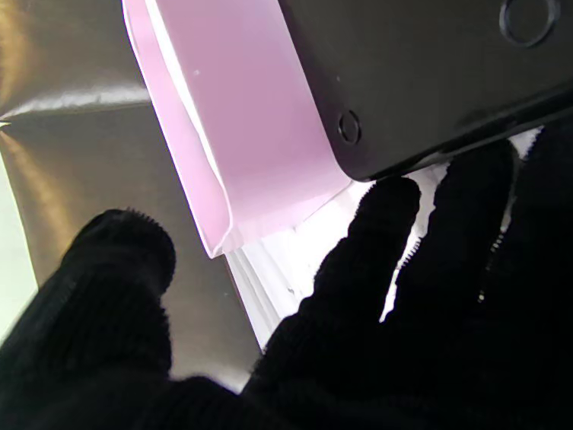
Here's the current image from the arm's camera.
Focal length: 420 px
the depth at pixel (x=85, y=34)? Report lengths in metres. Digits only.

0.60

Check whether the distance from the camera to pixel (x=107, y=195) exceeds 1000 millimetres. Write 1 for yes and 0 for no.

0

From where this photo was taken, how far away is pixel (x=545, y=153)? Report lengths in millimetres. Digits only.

93

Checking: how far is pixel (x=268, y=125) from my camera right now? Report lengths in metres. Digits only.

0.18

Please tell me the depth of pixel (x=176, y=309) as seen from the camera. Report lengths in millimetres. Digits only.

527

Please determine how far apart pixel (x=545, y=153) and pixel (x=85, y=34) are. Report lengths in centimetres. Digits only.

65

